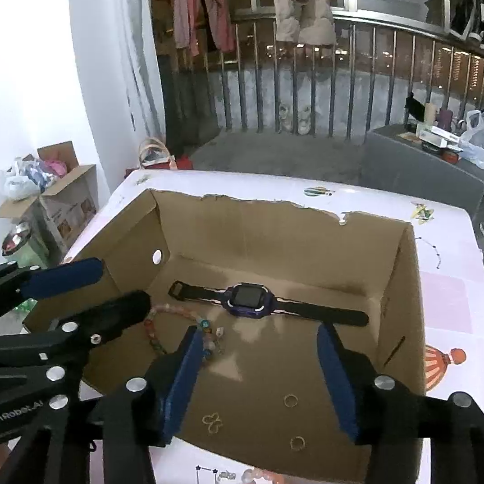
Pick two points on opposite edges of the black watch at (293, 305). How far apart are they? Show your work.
Actual size ≈ 23.3 cm
Edges: (168, 291), (365, 313)
Size in pixels = √((365 - 168)² + (313 - 291)²) = 198 px
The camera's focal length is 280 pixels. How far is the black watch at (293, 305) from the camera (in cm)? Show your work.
Distance from the camera = focal length · actual size / size in pixels = 280 · 23.3 / 198 = 32.9 cm
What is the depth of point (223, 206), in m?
0.288
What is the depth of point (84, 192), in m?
1.168
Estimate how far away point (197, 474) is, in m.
0.184
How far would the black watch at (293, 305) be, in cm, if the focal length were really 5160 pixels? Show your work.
Distance from the camera = focal length · actual size / size in pixels = 5160 · 23.3 / 198 = 607.2 cm
